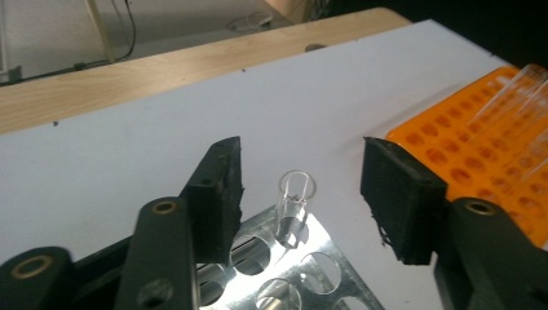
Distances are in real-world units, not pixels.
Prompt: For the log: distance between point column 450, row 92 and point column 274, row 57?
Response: approx. 24.4 cm

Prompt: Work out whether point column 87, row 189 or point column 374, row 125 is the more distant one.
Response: point column 374, row 125

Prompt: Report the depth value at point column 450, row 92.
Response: approx. 37.0 cm

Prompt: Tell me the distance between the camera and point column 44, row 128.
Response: approx. 24.9 cm

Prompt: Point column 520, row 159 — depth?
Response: approx. 23.1 cm

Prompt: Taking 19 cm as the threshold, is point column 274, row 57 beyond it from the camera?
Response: yes

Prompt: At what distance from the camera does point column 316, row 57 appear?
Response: approx. 38.3 cm

